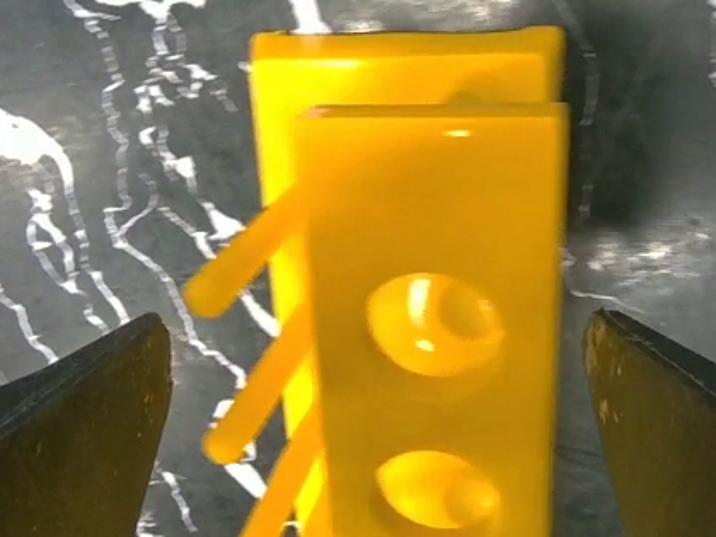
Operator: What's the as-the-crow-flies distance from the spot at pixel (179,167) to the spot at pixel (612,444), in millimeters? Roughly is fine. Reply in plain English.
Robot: In the real scene, the spot at pixel (179,167) and the spot at pixel (612,444) are separated by 143mm, point to point.
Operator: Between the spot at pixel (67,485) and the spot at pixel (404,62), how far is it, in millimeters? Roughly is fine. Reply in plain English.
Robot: The spot at pixel (404,62) and the spot at pixel (67,485) sit about 106mm from each other.
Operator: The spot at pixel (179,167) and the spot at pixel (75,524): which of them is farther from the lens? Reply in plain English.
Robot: As for the spot at pixel (179,167) and the spot at pixel (75,524), the farther away is the spot at pixel (179,167).
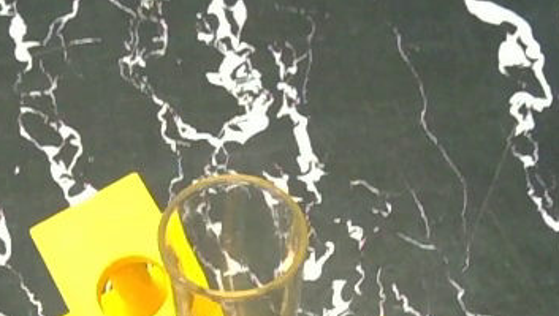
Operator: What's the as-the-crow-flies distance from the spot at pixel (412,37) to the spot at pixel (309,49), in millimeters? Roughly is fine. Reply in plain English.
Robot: In the real scene, the spot at pixel (412,37) and the spot at pixel (309,49) are separated by 53mm, point to point.
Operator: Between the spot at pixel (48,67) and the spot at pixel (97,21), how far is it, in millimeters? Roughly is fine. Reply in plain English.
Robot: The spot at pixel (97,21) and the spot at pixel (48,67) sit about 36mm from each other.
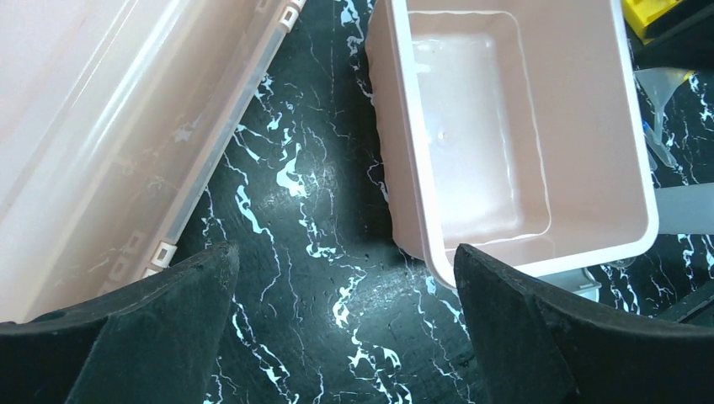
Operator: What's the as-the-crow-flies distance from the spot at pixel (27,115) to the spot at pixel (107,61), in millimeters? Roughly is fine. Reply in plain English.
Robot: In the real scene, the spot at pixel (27,115) and the spot at pixel (107,61) are separated by 39mm, point to point.
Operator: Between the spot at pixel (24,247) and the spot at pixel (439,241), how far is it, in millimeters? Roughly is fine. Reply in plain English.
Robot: The spot at pixel (439,241) and the spot at pixel (24,247) sit about 226mm from each other.
